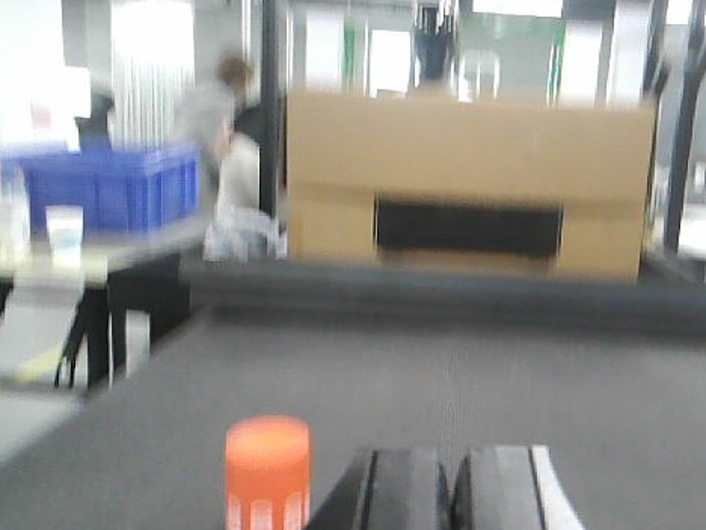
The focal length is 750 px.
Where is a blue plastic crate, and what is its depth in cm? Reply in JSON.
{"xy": [139, 192], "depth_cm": 149.1}
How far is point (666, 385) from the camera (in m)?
0.781
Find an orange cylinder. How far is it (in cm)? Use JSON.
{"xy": [269, 446], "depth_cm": 40.5}
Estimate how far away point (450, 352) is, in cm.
84.7
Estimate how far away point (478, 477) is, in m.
0.098
